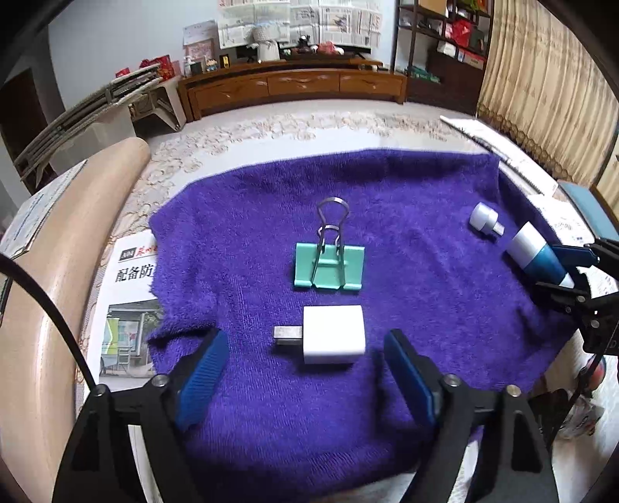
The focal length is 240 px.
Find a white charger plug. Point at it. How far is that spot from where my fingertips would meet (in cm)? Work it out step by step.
Where the fingertips would meet: pixel (305, 331), depth ≈ 13.1 cm
White charger plug: pixel (332, 334), depth ≈ 10.6 cm
Ahead = object depth − fingertip depth = 10.6 − 13.1 = -2.5 cm
Right of the fingertips ≈ 1.2 cm
Down from the fingertips ≈ -0.5 cm
Distance = √(ahead² + right² + down²) = √((-2.5)² + 1.2² + (-0.5)²) = 2.8 cm
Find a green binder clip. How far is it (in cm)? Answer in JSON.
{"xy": [323, 266], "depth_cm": 14.3}
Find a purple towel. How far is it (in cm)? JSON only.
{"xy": [286, 430], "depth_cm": 10.1}
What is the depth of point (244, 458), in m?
0.09
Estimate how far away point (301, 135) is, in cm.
28.6
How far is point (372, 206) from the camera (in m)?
0.19
